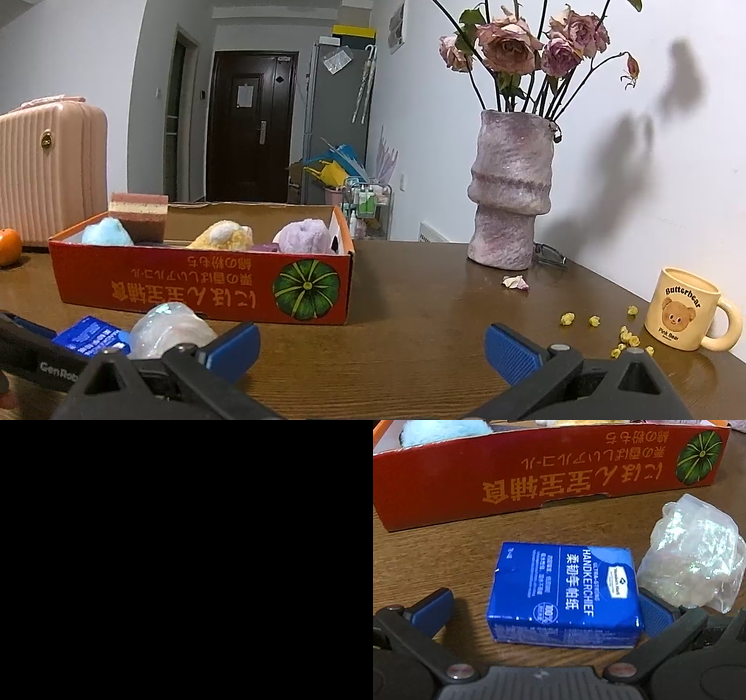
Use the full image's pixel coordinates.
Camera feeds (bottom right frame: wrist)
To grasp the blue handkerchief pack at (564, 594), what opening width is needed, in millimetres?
Around 70 millimetres
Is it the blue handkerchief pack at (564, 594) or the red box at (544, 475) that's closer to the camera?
The blue handkerchief pack
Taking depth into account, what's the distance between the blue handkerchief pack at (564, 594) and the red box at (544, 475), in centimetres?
Around 10.3 centimetres
